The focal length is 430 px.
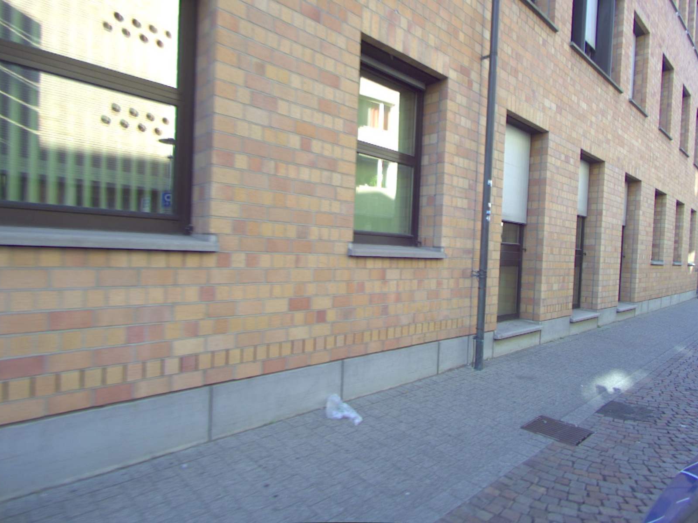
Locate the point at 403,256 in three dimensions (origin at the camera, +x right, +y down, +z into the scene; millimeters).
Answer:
(607, -58, 4816)

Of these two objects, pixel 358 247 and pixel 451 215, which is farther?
pixel 451 215

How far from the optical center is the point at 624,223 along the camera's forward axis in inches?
458

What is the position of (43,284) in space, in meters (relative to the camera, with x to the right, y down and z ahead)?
(-1.81, 0.13, 2.55)

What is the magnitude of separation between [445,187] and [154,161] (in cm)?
333

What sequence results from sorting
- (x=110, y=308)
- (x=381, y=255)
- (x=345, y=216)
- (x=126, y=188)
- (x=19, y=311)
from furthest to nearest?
(x=381, y=255) → (x=345, y=216) → (x=126, y=188) → (x=110, y=308) → (x=19, y=311)

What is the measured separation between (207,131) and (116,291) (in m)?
1.35

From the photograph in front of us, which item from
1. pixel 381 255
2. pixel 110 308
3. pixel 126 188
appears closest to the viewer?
pixel 110 308

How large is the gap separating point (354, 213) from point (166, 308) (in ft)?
6.42

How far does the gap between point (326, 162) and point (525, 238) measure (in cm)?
491

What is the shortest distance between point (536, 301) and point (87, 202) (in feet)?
22.4

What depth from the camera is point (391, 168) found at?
5.41 meters

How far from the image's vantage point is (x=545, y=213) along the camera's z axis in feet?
24.3

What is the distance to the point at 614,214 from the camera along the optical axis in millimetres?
9763

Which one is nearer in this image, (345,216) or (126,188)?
(126,188)

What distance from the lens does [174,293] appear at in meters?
3.10

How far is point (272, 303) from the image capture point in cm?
366

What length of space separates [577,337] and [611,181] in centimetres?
376

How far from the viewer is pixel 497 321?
7033 millimetres

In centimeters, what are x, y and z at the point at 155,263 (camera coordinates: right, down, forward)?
(-135, 2, 300)

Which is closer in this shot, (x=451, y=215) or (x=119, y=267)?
(x=119, y=267)

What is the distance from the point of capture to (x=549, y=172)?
7.36 m

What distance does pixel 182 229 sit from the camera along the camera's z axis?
3467mm
